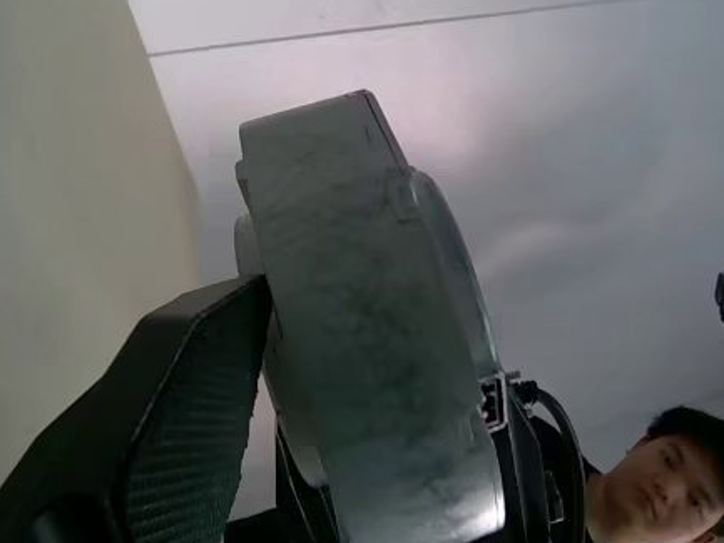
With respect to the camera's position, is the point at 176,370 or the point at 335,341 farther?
the point at 335,341

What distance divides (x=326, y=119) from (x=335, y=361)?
0.136 ft

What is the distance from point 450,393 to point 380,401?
0.010 m

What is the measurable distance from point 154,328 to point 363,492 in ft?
0.133

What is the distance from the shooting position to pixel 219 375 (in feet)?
0.273

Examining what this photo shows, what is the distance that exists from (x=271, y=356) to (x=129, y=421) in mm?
37

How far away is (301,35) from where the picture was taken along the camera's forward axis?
60.9cm

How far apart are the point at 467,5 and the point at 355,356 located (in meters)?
0.600

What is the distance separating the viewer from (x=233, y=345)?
86mm

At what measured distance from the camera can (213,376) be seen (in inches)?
3.22

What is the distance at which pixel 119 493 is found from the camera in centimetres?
6.2

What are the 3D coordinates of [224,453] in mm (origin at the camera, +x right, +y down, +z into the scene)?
(-17, 23, 85)

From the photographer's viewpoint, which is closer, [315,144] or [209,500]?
[209,500]

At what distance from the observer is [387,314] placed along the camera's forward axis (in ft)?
0.321

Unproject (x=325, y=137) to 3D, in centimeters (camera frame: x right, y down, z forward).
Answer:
(-0.6, -2.2, 10.8)

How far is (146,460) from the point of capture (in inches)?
2.58

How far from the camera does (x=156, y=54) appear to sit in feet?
1.945

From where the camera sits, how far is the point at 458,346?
0.321ft

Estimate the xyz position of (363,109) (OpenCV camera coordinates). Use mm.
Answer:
(0, -28, 113)

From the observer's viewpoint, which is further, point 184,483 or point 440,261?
point 440,261
